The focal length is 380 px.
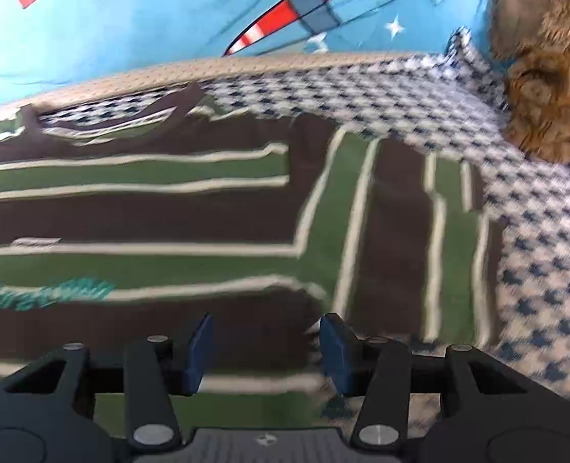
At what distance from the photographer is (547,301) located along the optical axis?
0.195 metres

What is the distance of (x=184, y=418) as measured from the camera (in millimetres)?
148

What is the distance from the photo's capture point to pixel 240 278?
0.647ft

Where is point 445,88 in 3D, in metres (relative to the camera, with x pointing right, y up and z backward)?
(0.184, 0.162, -0.387)

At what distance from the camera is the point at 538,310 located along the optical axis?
7.51 inches

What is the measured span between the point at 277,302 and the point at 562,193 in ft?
0.869

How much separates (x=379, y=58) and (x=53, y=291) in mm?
401

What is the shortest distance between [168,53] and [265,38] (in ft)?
0.353

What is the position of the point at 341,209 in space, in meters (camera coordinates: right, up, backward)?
(0.034, 0.013, -0.228)

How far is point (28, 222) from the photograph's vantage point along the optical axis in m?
0.225

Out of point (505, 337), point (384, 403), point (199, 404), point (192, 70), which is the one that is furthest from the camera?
point (192, 70)

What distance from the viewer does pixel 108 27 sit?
1.104 feet

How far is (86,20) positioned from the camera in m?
0.325

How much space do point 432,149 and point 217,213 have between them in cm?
18.1

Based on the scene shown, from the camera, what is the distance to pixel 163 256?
0.210 m

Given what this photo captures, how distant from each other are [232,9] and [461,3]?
288mm

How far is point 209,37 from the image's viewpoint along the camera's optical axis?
1.214 feet

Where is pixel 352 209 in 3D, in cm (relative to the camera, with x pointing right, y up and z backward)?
(4.1, 1.3, -22.7)

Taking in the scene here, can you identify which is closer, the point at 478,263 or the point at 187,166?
the point at 478,263

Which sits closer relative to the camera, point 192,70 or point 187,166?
point 187,166

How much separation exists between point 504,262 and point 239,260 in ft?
0.542

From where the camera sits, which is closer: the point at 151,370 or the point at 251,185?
the point at 151,370

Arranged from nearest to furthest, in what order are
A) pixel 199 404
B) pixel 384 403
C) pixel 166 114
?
1. pixel 384 403
2. pixel 199 404
3. pixel 166 114
